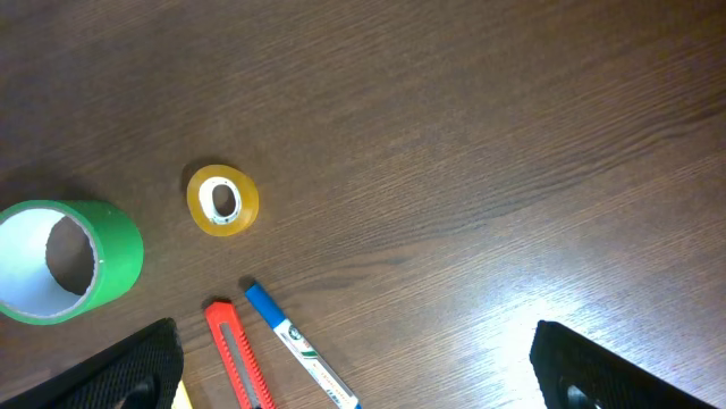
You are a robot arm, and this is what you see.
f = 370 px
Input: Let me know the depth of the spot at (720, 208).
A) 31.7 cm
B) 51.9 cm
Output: A
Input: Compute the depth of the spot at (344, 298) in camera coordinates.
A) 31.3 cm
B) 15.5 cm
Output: A
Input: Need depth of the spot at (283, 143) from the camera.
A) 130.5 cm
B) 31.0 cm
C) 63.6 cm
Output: B
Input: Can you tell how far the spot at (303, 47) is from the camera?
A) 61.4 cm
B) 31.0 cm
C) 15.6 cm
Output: B
